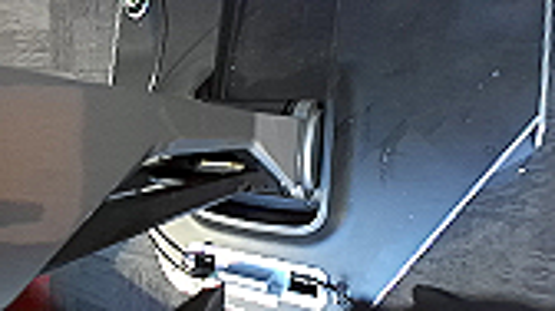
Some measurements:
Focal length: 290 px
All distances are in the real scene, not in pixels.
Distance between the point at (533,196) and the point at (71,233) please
Going straight from the point at (533,196) to the point at (71,233) covers 28.8 in.
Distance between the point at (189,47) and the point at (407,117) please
Going straight from the point at (189,47) to the point at (407,117) covers 14.2 in.
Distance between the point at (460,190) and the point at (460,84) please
Going straight from the point at (460,190) to the point at (460,84) covers 5.0 in.
